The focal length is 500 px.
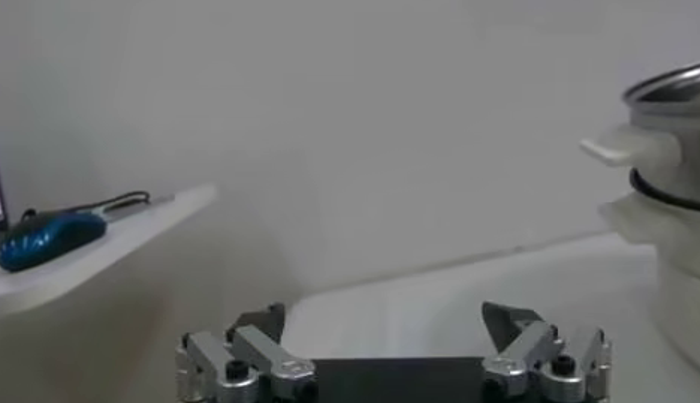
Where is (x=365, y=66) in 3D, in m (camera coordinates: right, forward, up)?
(0.022, 0.682, 0.186)

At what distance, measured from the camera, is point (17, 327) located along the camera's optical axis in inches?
34.71

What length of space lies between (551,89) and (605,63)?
0.239 feet

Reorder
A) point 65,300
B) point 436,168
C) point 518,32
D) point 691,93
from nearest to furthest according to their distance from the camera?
point 691,93 → point 518,32 → point 436,168 → point 65,300

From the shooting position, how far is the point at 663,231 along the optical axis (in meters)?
0.350

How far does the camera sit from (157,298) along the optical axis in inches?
32.53

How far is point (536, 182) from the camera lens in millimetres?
691

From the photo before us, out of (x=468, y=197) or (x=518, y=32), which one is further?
(x=468, y=197)

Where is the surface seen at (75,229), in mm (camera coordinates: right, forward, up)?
(-248, 446, -26)

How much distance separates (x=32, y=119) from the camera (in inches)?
30.43

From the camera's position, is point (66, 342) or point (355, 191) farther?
point (66, 342)

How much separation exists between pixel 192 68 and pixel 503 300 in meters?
0.532

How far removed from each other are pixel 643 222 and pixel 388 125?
39.4 centimetres

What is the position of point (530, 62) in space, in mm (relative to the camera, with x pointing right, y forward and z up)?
(240, 651, 185)

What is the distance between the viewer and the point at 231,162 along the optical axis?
746mm

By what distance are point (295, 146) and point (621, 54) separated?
1.494ft

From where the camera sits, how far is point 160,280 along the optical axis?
817mm

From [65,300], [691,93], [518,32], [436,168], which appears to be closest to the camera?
[691,93]

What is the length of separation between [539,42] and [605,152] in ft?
1.102

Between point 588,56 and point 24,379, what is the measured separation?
1083mm

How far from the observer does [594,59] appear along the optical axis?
0.638 meters

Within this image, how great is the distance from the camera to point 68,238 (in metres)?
0.438
